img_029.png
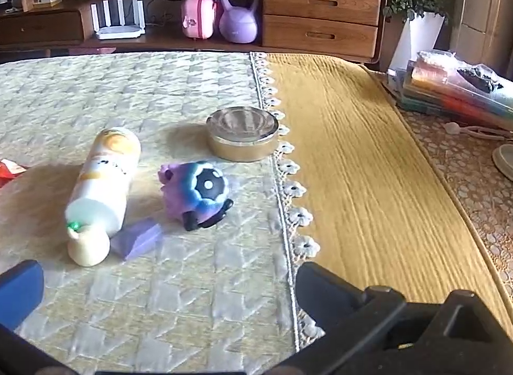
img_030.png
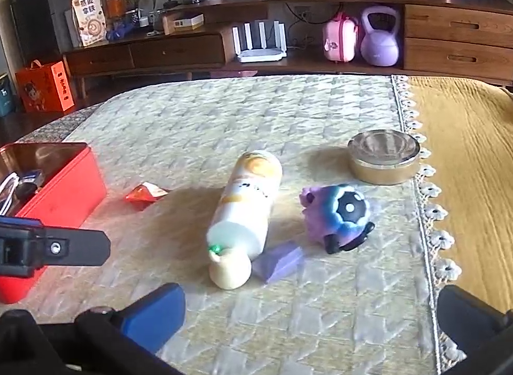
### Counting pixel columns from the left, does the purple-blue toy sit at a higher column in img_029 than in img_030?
No.

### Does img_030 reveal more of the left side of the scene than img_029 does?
Yes.

